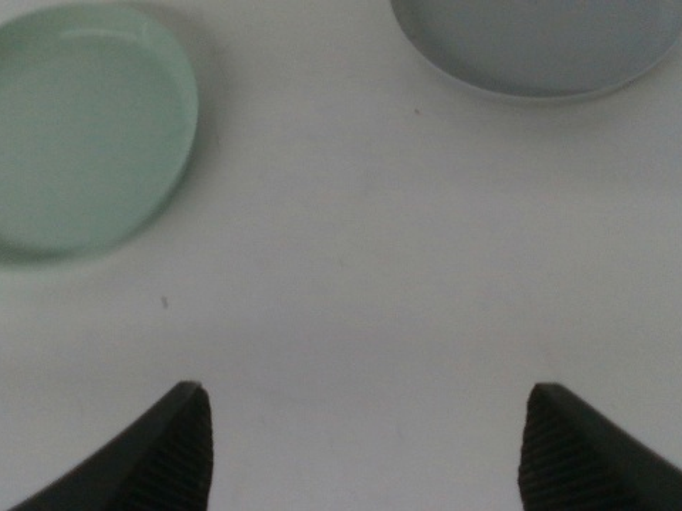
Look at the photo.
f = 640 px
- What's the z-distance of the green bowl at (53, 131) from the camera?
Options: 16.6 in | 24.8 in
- 16.6 in
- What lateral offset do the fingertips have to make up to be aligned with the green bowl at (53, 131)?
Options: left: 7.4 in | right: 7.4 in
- left: 7.4 in
